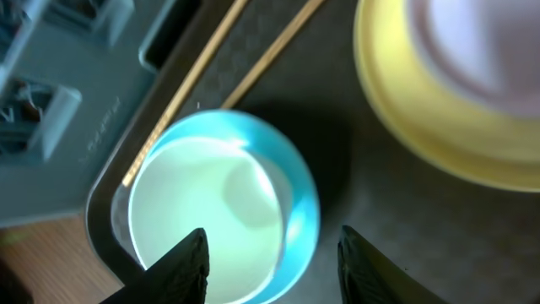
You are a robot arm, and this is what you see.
The gap from the gripper tips to the yellow plate seen at x=478, y=143 is around 150 mm.
